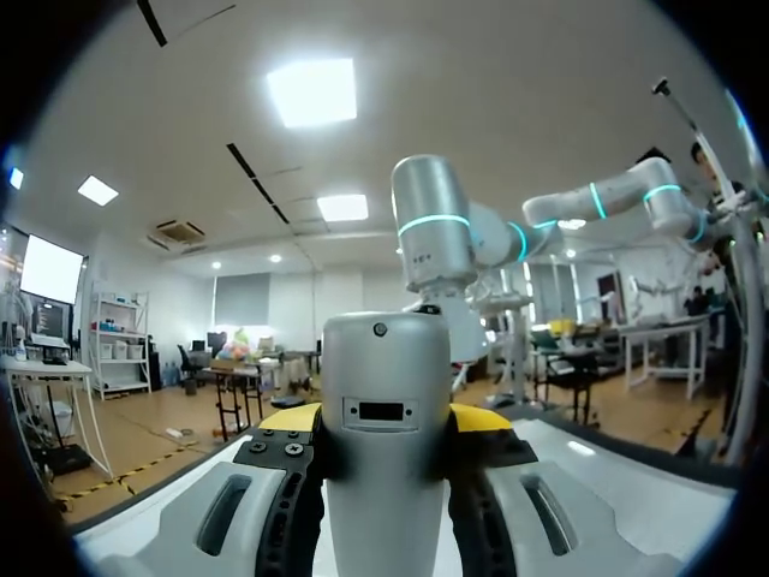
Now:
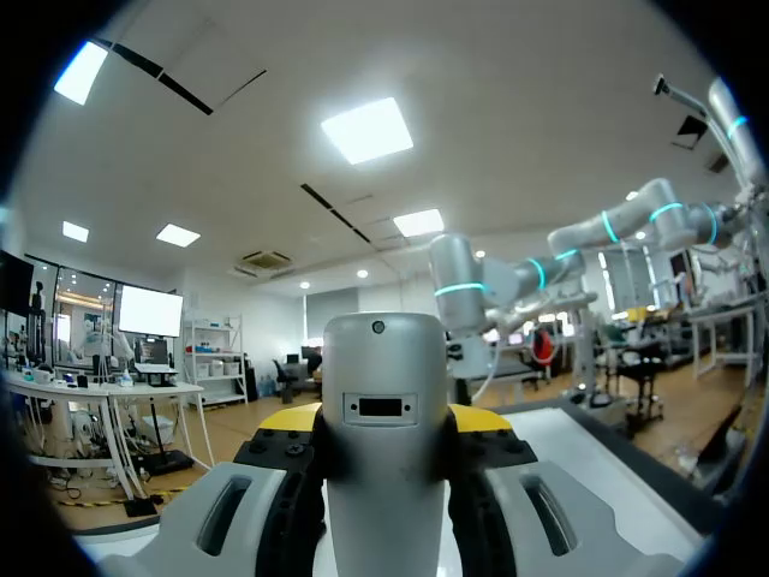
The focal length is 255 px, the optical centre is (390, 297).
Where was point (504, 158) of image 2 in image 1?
[449, 149]
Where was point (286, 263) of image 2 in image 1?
[200, 238]
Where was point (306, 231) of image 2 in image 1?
[225, 201]
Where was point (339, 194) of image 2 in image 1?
[266, 161]
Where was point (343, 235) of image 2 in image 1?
[262, 211]
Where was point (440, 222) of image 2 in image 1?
[365, 210]
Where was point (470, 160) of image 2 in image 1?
[413, 145]
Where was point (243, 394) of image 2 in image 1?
[146, 382]
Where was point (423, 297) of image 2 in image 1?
[335, 290]
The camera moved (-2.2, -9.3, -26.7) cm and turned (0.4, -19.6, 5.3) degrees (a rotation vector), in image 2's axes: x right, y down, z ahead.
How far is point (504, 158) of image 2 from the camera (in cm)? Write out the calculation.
Same point in image 1: (449, 149)
Lens distortion: too large to triangulate
Depth ≈ 212.3 cm
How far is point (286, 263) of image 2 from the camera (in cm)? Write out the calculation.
Same point in image 1: (200, 238)
Lens distortion: too large to triangulate
Depth ≈ 437.6 cm
